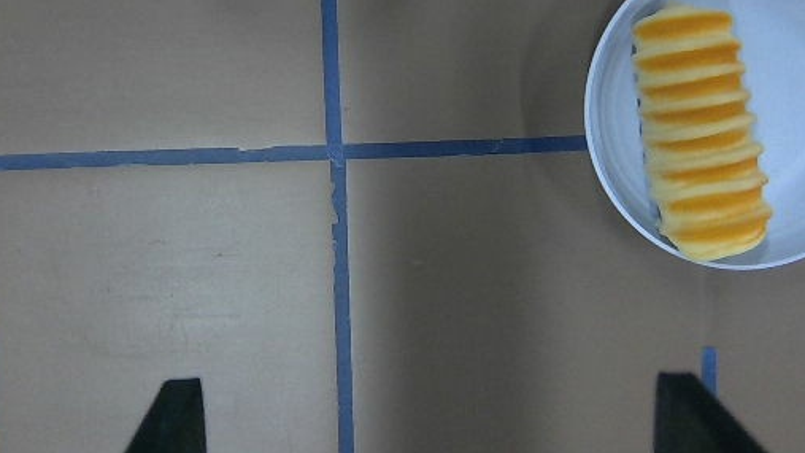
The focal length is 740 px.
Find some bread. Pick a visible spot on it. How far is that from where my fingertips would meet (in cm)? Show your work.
Where the fingertips would meet: pixel (424, 391), depth ≈ 16.0 cm
Bread: pixel (707, 180), depth ≈ 42.6 cm
Ahead = object depth − fingertip depth = 42.6 − 16.0 = 26.6 cm
Right of the fingertips ≈ 18.4 cm
Down from the fingertips ≈ -2.7 cm
Total distance = √(ahead² + right² + down²) = √(26.6² + 18.4² + (-2.7)²) = 32.5 cm
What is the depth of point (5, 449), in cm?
48.8
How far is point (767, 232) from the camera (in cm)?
46.7
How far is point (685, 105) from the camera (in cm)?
42.7
